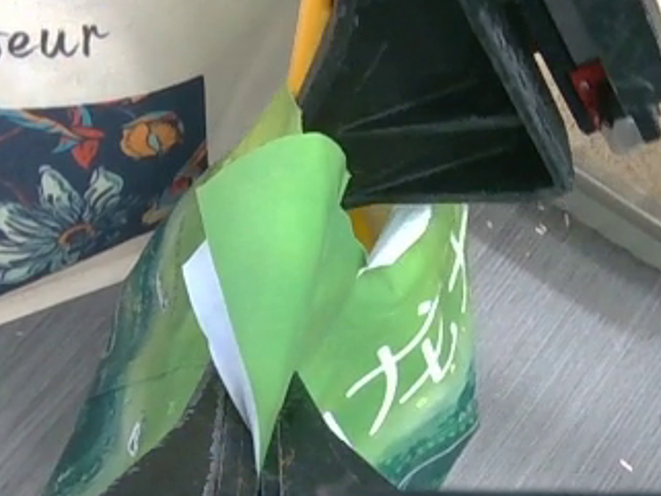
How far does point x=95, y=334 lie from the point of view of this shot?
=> I'd say 39.8 centimetres.
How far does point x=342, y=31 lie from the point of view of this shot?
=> I'd say 16.5 centimetres.
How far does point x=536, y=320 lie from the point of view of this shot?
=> I'd say 42.7 centimetres.
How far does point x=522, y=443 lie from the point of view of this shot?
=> I'd say 40.5 centimetres.
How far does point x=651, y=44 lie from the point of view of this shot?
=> I'd say 15.0 centimetres.
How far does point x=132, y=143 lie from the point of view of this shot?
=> I'd say 29.4 centimetres.
